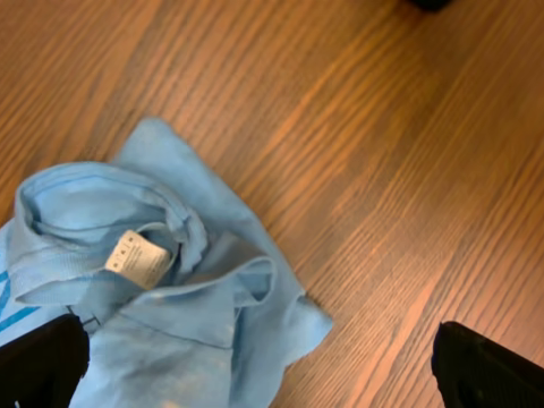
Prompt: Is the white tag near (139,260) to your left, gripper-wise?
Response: yes

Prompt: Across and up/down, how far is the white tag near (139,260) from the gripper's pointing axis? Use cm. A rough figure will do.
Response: Shift 7 cm to the left and 5 cm down.

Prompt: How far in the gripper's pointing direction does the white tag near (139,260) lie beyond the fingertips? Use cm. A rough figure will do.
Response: The white tag near (139,260): 10 cm.

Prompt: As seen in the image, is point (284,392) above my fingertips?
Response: No.

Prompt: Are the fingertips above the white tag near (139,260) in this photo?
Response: No.

